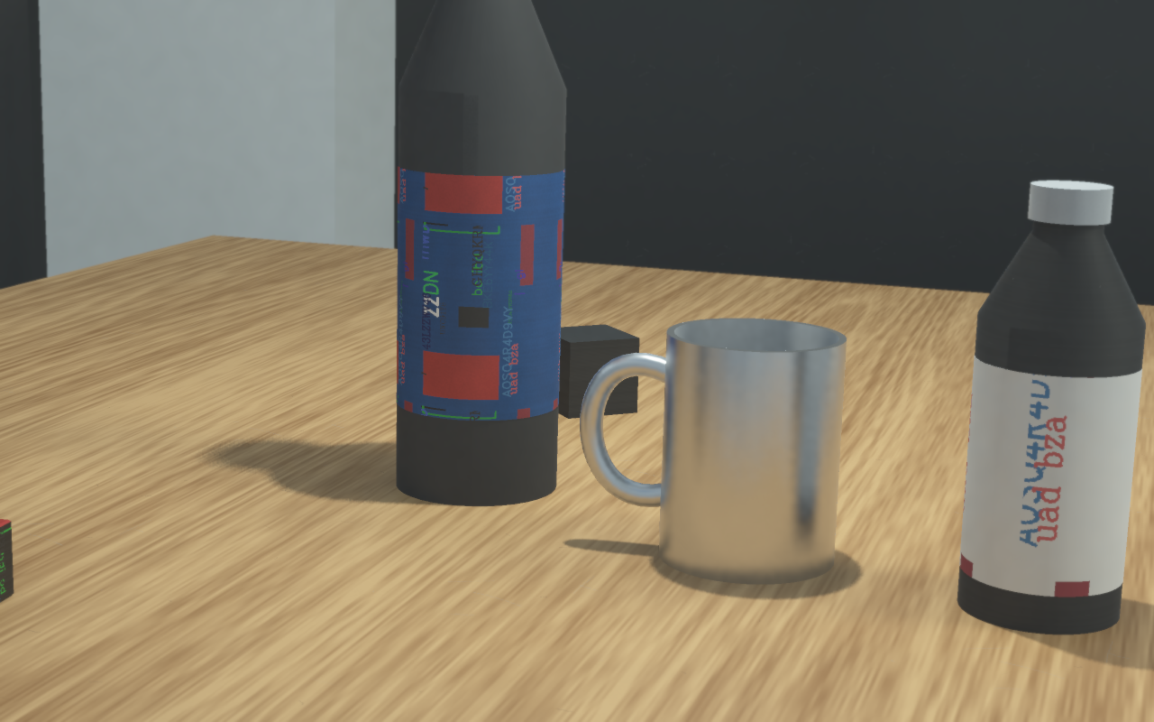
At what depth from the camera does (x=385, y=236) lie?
3.415 m

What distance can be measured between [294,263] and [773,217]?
8.827 ft

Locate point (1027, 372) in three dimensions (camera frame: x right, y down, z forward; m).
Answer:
(0.165, 0.004, 0.686)

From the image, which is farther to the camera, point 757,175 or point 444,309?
point 757,175

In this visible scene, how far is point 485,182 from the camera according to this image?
0.817 meters

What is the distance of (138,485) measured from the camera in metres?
0.866

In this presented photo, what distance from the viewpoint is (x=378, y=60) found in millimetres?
3316

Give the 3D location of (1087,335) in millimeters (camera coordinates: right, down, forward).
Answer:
(185, -9, 678)

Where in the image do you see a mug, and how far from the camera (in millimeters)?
[737,447], 739 millimeters

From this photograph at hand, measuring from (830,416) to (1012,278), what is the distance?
0.315 ft

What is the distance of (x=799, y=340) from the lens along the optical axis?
2.603ft

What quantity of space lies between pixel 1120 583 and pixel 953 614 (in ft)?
0.209

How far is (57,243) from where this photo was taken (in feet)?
11.079

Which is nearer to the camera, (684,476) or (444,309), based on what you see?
(684,476)

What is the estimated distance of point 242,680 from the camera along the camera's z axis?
635mm

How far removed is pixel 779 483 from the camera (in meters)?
0.742

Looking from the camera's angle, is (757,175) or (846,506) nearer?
(846,506)

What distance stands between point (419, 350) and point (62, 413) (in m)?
0.259
